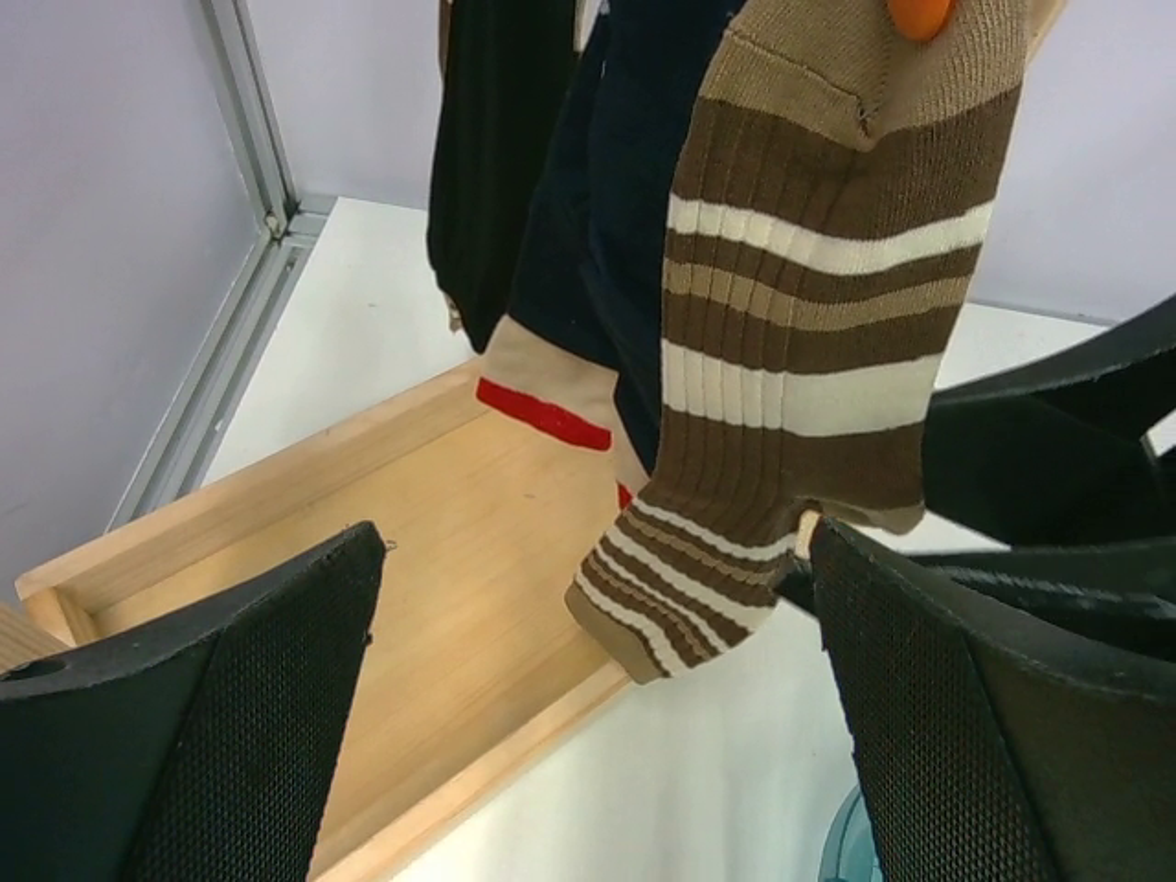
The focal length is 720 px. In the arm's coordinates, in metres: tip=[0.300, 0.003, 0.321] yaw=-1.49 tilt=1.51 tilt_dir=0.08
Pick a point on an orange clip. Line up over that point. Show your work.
Orange clip: at (925, 28)
Spot straight below the gripper: (528, 804)
Offset right in the picture ~ 0.057 m
Offset up in the picture ~ 0.075 m
Picture right, in the arm's axes = (cos(yaw), sin(yaw)) = (cos(-1.49), sin(-1.49)) = (0.081, -0.997)
Picture up, in the arm's axes = (-sin(yaw), cos(yaw)) = (0.997, 0.081)
Move = offset right * picture right + offset up * picture up = 0.057 * (0.081, -0.997) + 0.075 * (0.997, 0.081) = (0.079, -0.051) m
Goal = tip + move = (0.300, 0.003) + (0.079, -0.051) = (0.379, -0.048) m
Length of the move = sqrt(0.079**2 + (-0.051)**2) = 0.094 m
Already lined up (within 0.02 m)? 0.094 >= 0.02, so no
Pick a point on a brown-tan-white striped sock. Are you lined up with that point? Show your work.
Brown-tan-white striped sock: at (842, 160)
Spot straight below the gripper: (528, 804)
Offset right in the picture ~ 0.051 m
Offset up in the picture ~ 0.072 m
Picture right, in the arm's axes = (cos(yaw), sin(yaw)) = (cos(-1.49), sin(-1.49)) = (0.081, -0.997)
Picture up, in the arm's axes = (-sin(yaw), cos(yaw)) = (0.997, 0.081)
Move = offset right * picture right + offset up * picture up = 0.051 * (0.081, -0.997) + 0.072 * (0.997, 0.081) = (0.076, -0.045) m
Goal = tip + move = (0.300, 0.003) + (0.076, -0.045) = (0.376, -0.042) m
Length of the move = sqrt(0.076**2 + (-0.045)**2) = 0.088 m
Lined up (within 0.02 m)? 0.088 >= 0.02, so no
